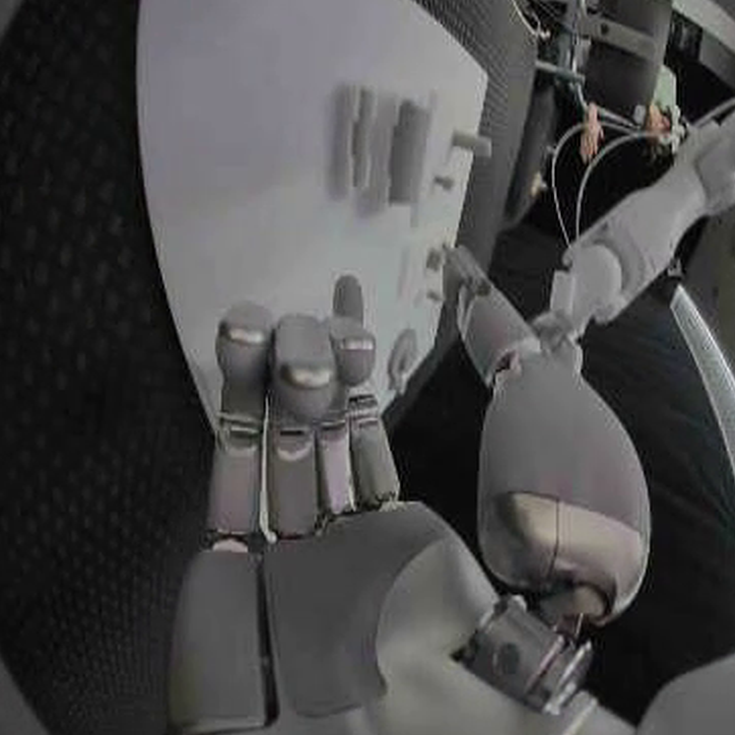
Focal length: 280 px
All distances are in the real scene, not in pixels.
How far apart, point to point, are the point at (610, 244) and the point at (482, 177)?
About 225 mm apart.

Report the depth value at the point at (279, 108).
I'd estimate 107 mm.

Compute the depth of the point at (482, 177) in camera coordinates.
384 mm, roughly.

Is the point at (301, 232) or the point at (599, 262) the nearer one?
The point at (301, 232) is nearer.

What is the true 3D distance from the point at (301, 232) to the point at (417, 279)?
approx 191 mm

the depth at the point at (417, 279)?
Roughly 313 mm from the viewpoint.

